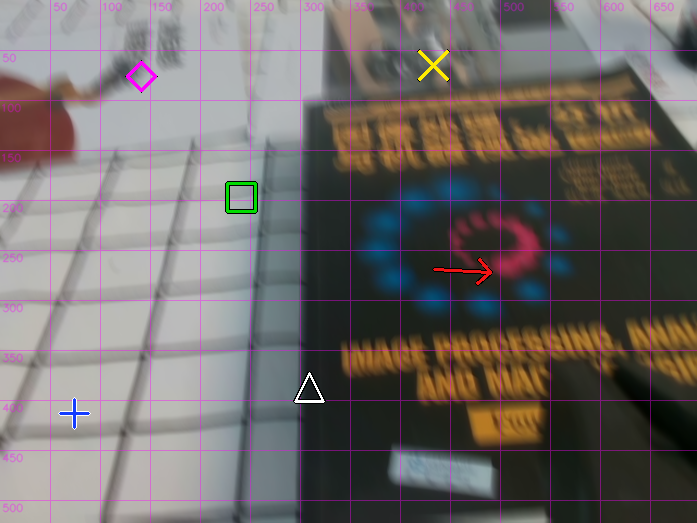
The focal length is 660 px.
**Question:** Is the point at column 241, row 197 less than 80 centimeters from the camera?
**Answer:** yes

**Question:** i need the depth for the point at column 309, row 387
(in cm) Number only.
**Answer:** 22.8

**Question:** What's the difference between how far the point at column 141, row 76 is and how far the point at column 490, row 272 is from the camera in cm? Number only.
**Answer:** 21.2

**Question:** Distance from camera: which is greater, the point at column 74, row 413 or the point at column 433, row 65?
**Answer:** point at column 433, row 65

